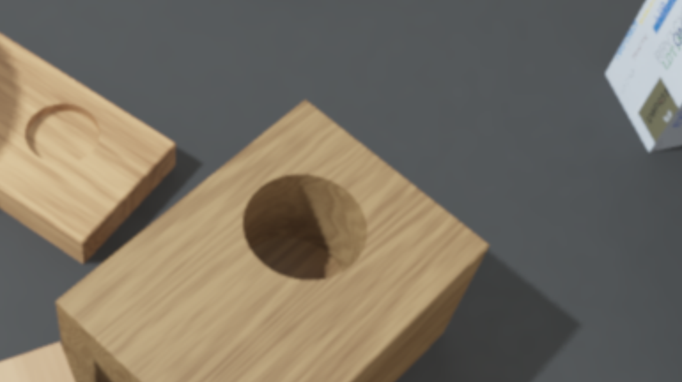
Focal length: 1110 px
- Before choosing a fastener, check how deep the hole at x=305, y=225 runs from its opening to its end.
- ~0.032 m.
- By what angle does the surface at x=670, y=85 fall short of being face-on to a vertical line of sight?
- ~90°.
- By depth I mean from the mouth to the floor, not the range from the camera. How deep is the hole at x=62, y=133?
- ~0.004 m.
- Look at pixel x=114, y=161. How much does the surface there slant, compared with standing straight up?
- ~90°.
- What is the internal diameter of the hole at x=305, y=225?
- ~0.032 m.
